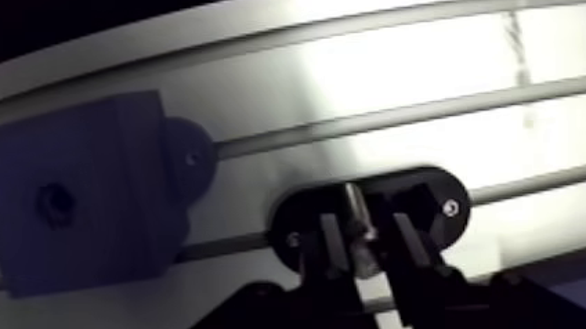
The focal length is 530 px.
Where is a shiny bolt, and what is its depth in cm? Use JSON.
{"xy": [355, 214], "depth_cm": 18.6}
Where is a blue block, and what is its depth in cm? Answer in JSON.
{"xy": [109, 149], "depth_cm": 19.8}
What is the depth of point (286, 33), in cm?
25.9
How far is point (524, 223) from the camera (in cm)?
27.1
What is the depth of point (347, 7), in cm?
25.1
